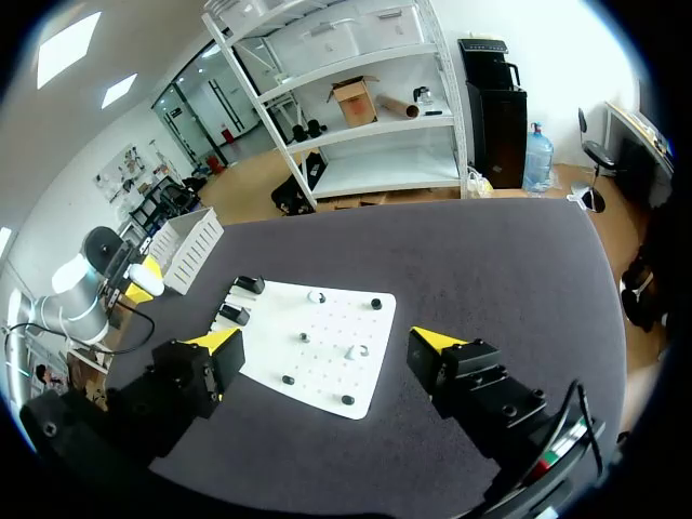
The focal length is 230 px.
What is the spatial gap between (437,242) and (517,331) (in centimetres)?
17.4

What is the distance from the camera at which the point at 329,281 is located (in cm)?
34.2

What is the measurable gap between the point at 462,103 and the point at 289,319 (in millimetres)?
1758

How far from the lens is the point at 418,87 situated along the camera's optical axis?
1.200m

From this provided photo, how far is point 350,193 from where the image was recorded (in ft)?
5.329

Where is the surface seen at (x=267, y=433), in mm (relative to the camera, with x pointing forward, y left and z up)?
(214, 82, -230)

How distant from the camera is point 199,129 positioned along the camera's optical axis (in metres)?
3.527

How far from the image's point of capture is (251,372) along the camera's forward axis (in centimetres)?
27.6

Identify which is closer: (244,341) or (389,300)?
(389,300)

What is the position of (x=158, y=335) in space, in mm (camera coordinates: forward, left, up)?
(412, 426, -205)

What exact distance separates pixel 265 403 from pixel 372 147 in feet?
6.319

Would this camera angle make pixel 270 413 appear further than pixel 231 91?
No

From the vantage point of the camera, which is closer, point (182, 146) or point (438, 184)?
point (438, 184)

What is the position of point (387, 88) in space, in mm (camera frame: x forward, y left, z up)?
(1278, -389, 1161)

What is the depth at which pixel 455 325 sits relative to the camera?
22.8cm

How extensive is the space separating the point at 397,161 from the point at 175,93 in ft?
14.413

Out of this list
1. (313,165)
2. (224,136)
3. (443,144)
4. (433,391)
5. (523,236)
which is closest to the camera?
(433,391)

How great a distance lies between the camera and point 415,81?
1.178m

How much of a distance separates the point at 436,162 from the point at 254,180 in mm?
2346

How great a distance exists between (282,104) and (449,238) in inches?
138.27

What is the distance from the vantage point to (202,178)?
3.938 meters

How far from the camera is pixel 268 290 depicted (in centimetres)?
36.6

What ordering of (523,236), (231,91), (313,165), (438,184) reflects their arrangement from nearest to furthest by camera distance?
(523,236) < (438,184) < (313,165) < (231,91)
